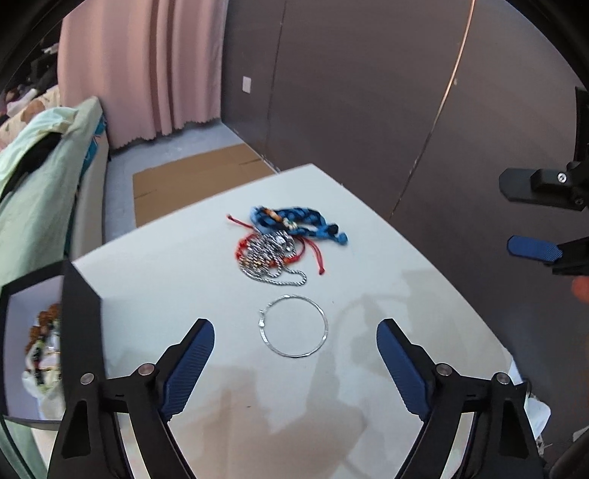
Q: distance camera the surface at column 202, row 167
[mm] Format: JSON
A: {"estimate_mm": 1068}
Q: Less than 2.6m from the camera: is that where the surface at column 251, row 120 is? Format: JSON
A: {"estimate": true}
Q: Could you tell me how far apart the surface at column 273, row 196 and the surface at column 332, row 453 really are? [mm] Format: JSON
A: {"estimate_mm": 249}
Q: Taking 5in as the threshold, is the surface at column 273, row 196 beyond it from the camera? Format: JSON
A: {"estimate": true}
